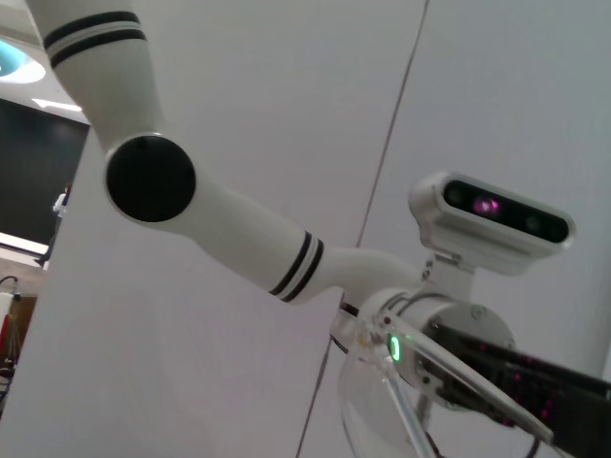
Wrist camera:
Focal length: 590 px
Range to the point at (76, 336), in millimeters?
About 712 millimeters.

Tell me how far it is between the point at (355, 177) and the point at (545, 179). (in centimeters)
About 25.0 centimeters.

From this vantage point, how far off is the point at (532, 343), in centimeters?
About 76.5 centimeters.

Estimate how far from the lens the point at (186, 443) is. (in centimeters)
About 72.2 centimeters.

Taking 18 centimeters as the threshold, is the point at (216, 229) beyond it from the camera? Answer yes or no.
Yes.

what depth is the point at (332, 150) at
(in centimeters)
About 74.0 centimeters.

